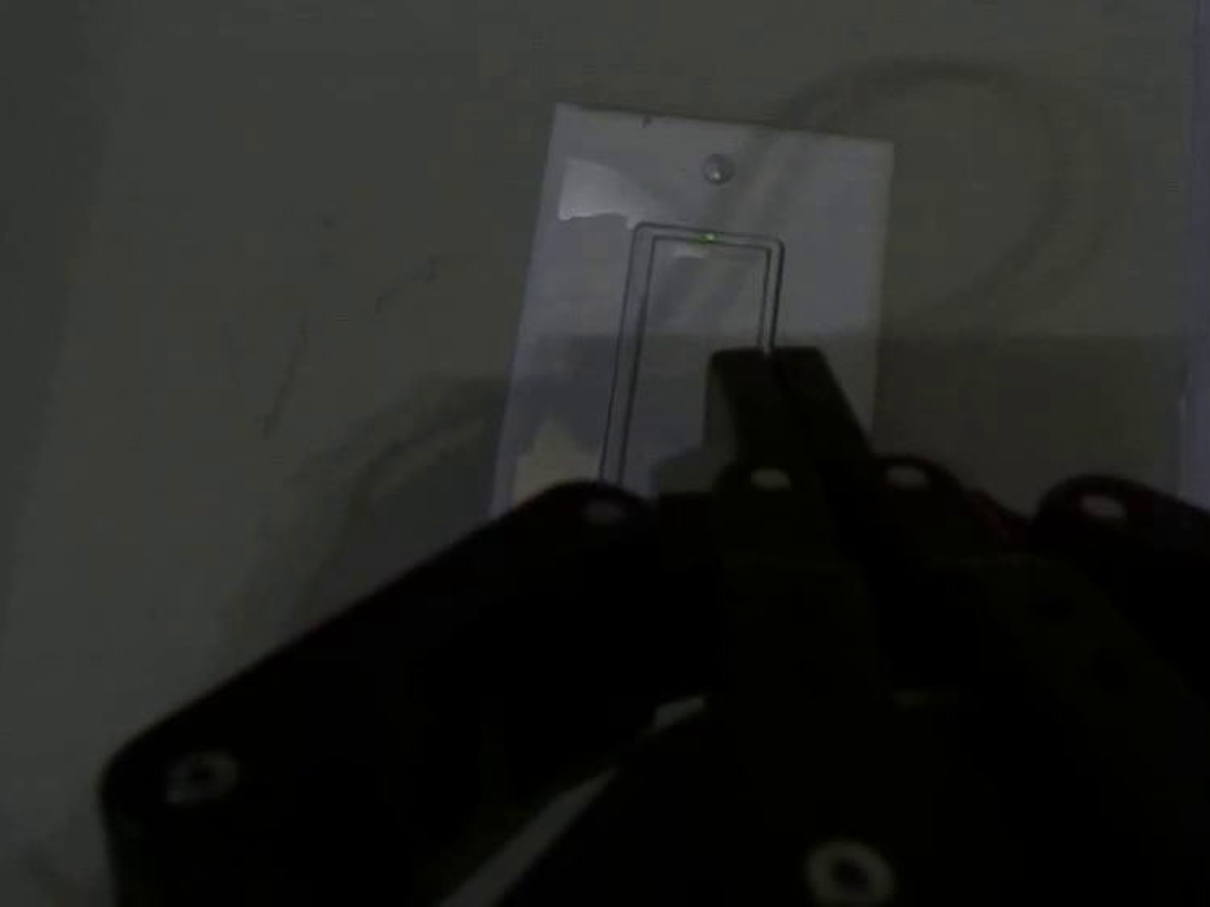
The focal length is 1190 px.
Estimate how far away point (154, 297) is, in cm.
28.1
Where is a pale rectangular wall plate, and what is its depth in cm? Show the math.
Location: (711, 227)
Opposite edges: (524, 307), (874, 347)
Size in the image = sqrt((874 - 524)^2 + (347 - 307)^2) = 352 px
Actual size ≈ 7.9 cm
Distance from the camera = focal length * actual size / size in the image = 1190 * 7.9 / 352 = 26.7 cm
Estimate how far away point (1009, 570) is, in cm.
10.4
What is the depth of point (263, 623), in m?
0.261
